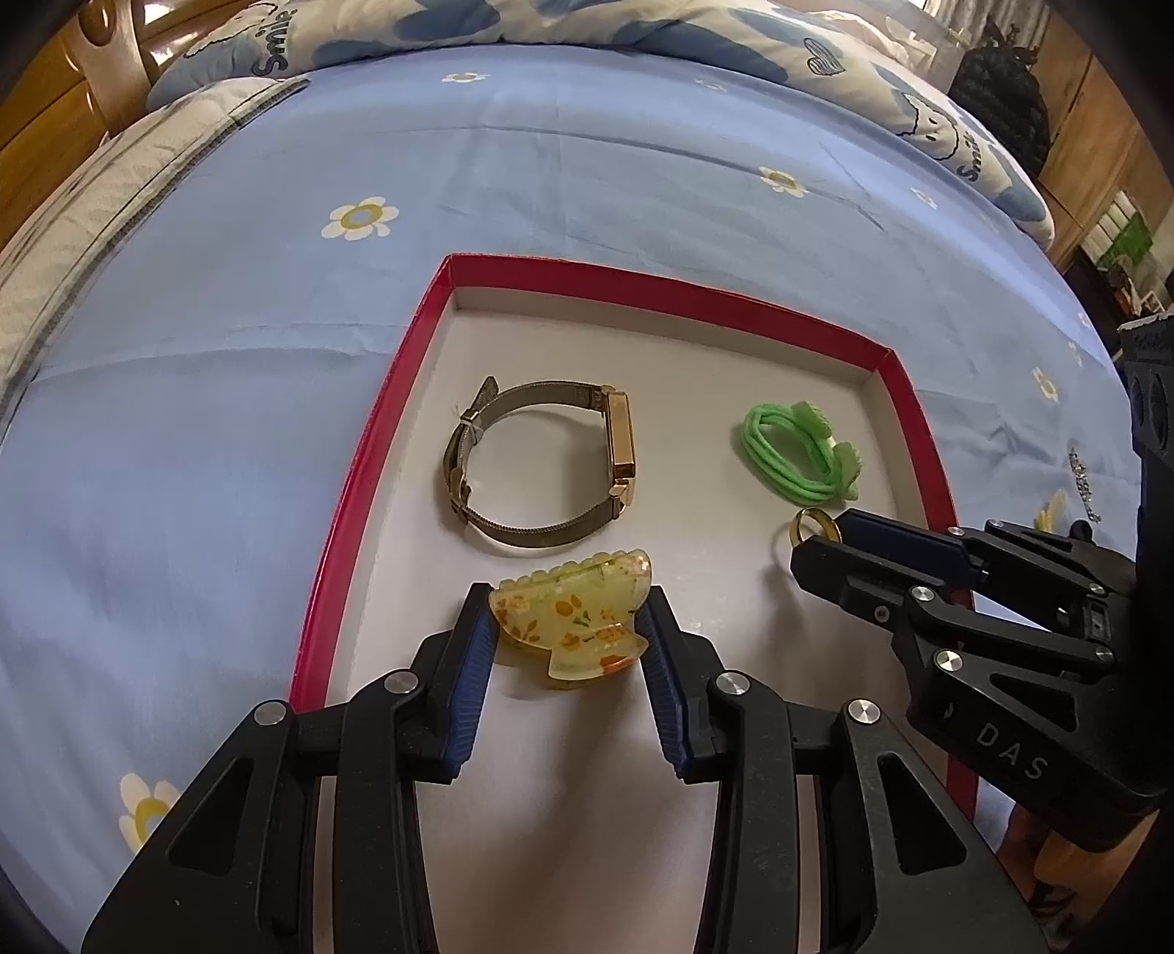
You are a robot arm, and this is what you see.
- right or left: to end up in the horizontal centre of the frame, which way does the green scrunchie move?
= left
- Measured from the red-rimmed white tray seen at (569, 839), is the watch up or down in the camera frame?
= up
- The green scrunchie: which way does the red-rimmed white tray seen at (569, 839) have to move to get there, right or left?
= right
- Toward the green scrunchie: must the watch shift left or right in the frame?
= right
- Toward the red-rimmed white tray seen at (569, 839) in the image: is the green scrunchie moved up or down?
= down
